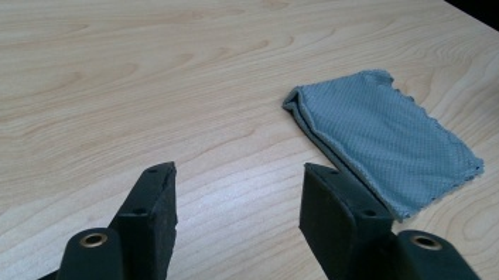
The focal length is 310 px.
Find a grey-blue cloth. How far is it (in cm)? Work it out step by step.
Position in the image: (375, 132)
Opposite edges: (323, 82), (442, 194)
Apparent span = sqrt((442 - 323)^2 + (194 - 82)^2) = 163 px
Real span: about 12.0 cm
Distance from the camera = focal length * real span / apparent span = 310 * 12.0 / 163 = 22.8 cm
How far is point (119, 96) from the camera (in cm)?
21.3
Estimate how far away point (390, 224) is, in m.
0.07
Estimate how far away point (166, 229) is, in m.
0.09
